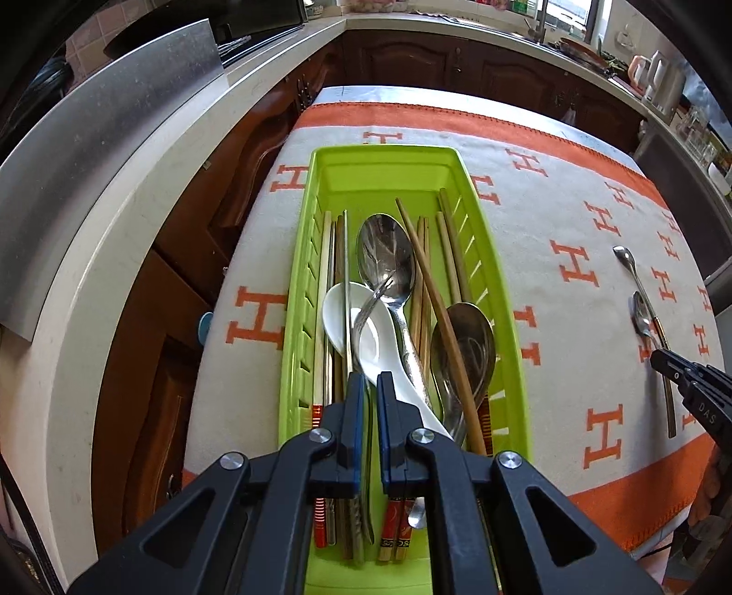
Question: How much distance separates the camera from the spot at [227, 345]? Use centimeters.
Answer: about 18.1 cm

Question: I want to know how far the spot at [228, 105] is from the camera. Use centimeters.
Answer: about 19.0 cm

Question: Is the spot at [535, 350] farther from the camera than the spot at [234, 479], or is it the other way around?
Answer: the spot at [535, 350]

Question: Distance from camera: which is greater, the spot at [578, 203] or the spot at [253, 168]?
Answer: the spot at [253, 168]

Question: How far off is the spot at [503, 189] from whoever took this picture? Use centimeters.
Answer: about 24.2 cm

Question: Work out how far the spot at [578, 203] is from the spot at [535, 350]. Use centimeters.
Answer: about 20.8 cm

